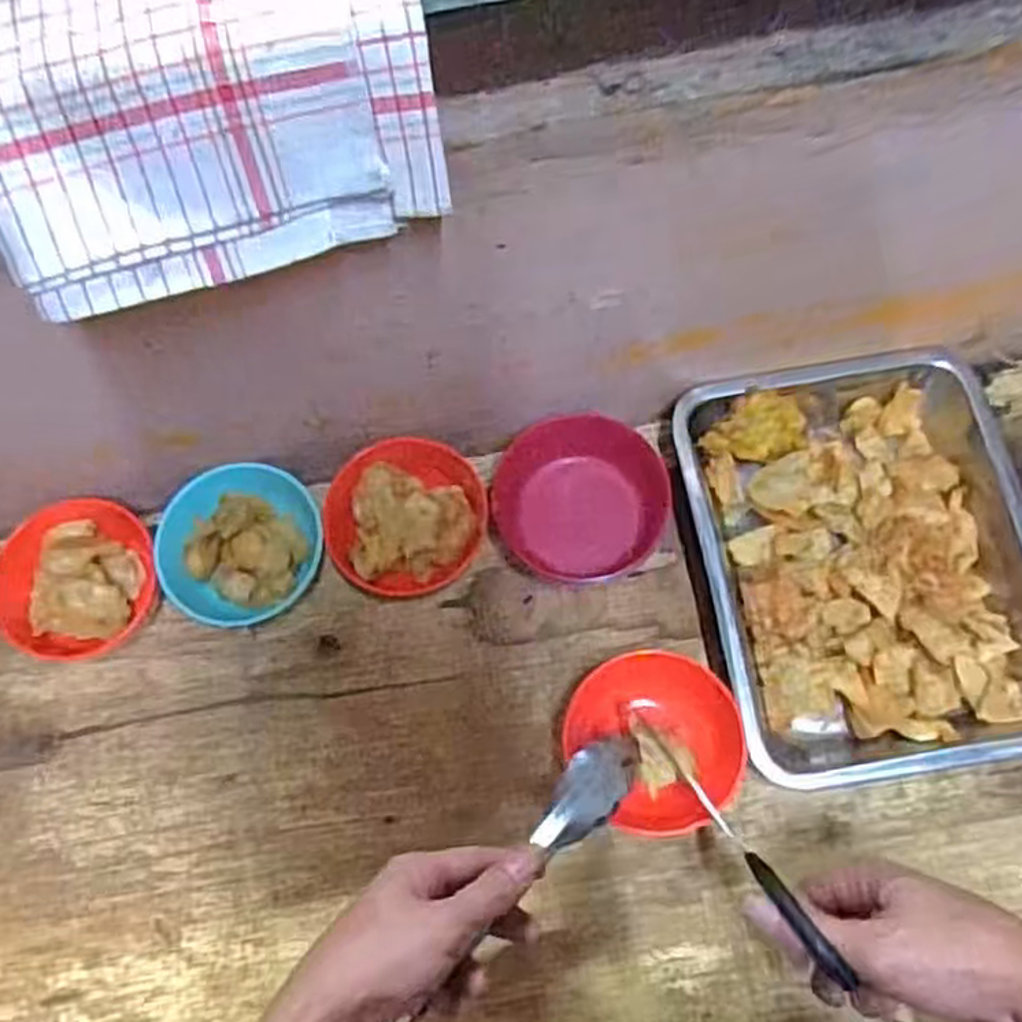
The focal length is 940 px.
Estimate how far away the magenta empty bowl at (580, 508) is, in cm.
66.6
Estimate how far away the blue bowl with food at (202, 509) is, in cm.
65.7
